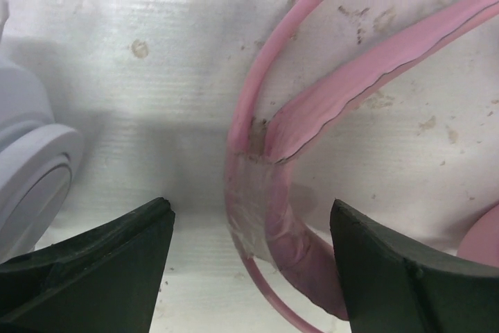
If a card slides sideways across the lens and the pink headset at [274, 237] is still visible after the white headphones at [24, 149] is hidden, which side did the card come from, left or right? -> Left
Once the picture is rotated 180 degrees, which would have the smaller top-origin y pixel value, the white headphones at [24, 149] or the pink headset at [274, 237]? -> The pink headset
To keep the white headphones at [24, 149] from colliding with the pink headset at [274, 237], which sideways direction in the image should it not be moved, left or right? -> Right
If the image is read out row by row starting from the top, is the white headphones at [24, 149] reached after the pink headset at [274, 237]? -> No
